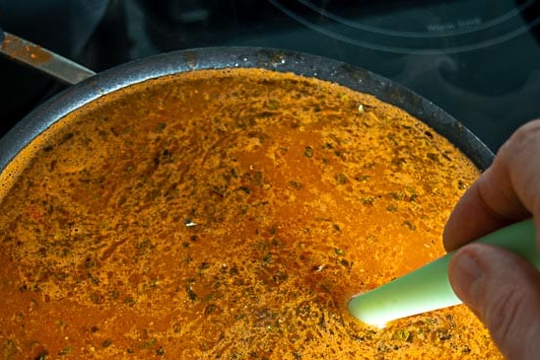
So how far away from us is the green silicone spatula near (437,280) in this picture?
Its depth is about 0.491 meters.
